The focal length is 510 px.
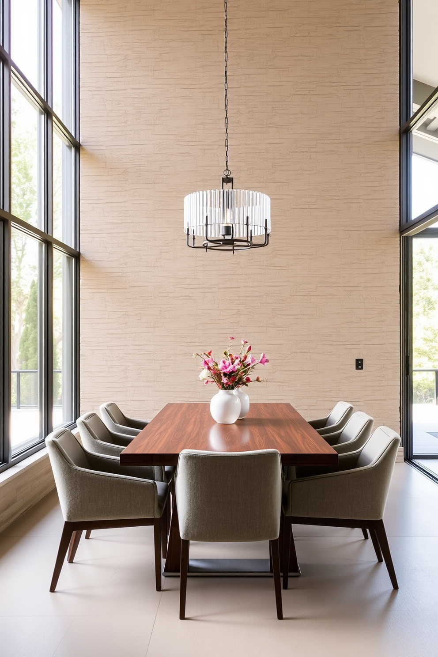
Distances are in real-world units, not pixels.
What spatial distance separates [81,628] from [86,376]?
133 inches

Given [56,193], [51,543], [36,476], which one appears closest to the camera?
[51,543]

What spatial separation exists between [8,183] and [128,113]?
225 centimetres

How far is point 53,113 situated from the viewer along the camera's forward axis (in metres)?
4.83

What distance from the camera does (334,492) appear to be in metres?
2.66

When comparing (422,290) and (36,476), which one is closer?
(36,476)

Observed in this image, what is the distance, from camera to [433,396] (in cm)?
536

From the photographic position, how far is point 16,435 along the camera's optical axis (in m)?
4.08

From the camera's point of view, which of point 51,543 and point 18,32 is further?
point 18,32

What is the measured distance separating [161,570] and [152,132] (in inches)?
175

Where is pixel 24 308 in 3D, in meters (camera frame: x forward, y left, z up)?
(4.25, 1.61, 0.17)

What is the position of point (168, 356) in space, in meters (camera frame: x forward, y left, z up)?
(5.50, 0.55, -0.30)

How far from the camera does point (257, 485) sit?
2.34 m

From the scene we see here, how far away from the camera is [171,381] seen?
5.49 meters

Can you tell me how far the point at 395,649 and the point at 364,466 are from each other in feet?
2.66

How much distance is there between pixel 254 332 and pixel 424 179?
2285 millimetres

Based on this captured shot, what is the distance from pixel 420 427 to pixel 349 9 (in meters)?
4.56

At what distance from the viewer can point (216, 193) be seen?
130 inches

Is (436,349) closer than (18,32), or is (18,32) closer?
(18,32)

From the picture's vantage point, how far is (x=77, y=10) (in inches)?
219

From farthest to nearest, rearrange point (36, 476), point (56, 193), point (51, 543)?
point (56, 193)
point (36, 476)
point (51, 543)

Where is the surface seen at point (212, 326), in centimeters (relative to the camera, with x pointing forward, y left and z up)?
(550, 7, 3)

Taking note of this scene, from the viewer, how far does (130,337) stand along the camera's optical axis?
18.1 ft
